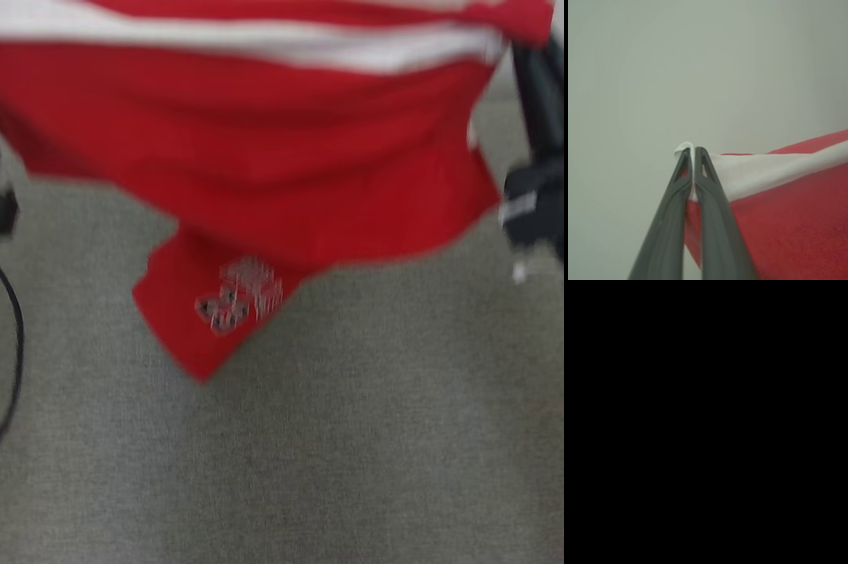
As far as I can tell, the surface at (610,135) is 17.0 inches from the camera.
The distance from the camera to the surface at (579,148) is 15.8 inches.
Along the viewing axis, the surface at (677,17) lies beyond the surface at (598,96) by 3.2 inches.
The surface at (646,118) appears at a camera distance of 18.4 inches.
